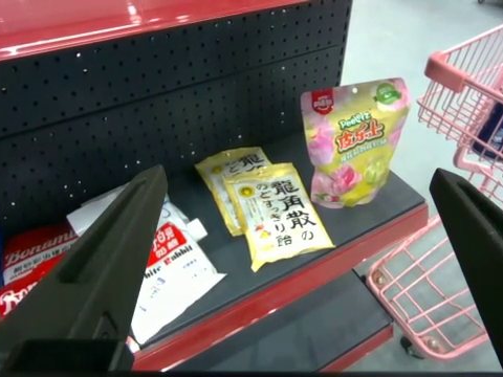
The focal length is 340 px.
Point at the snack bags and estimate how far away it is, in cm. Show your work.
Pixel: (354, 141)
Edges: (352, 84), (367, 202)
Apparent size = √((367 − 352)² + (202 − 84)²) = 119 px
True size ≈ 20.0 cm
Depth = focal length × true size / apparent size = 340 × 20.0 / 119 = 57.1 cm
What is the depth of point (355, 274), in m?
0.95
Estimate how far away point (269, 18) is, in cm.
55.3
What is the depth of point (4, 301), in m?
0.43
